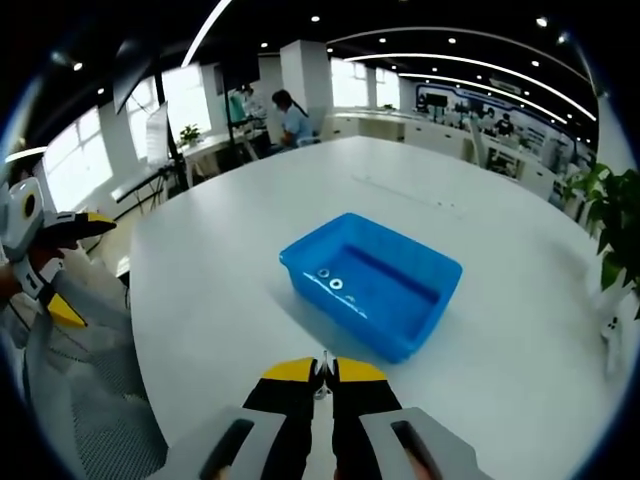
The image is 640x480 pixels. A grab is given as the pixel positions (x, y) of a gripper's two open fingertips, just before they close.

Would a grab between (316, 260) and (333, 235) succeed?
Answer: No

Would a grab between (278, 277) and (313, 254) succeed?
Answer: No

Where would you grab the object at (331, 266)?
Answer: [[402, 329], [437, 351]]

